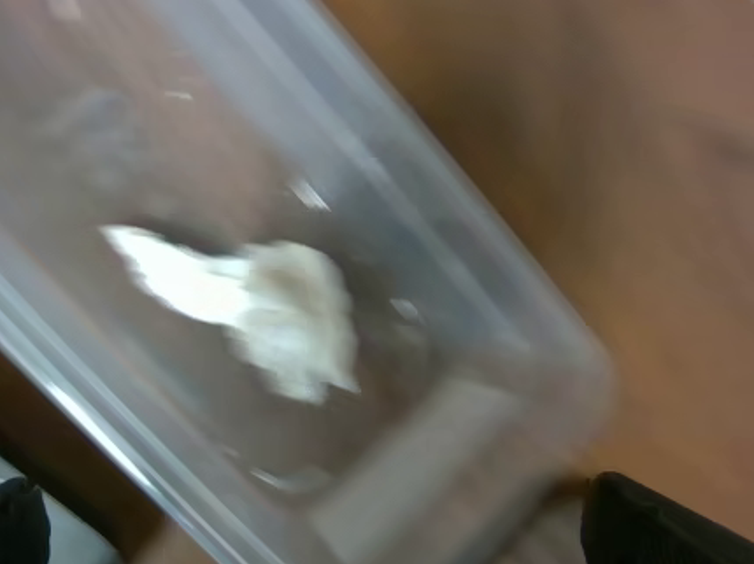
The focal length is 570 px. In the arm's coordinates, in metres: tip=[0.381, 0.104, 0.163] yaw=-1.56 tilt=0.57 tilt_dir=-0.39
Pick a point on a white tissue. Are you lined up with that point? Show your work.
White tissue: pixel (267, 293)
Spot straight below the gripper: (216, 402)
Offset right in the picture: about 0.023 m
Offset up in the picture: about 0.050 m
Picture right, in the arm's axes = (cos(yaw), sin(yaw)) = (cos(-1.56), sin(-1.56)) = (0.011, -1.000)
Picture up, in the arm's axes = (-sin(yaw), cos(yaw)) = (1.000, 0.011)
Move = offset right * picture right + offset up * picture up = 0.023 * (0.011, -1.000) + 0.050 * (1.000, 0.011) = (0.050, -0.022) m
Goal = tip + move = (0.381, 0.104) + (0.050, -0.022) = (0.431, 0.082) m
Distance to move = sqrt(0.050^2 + (-0.022)^2) = 0.055 m
Lined up (within 0.02 m)? 0.055 >= 0.02, so no
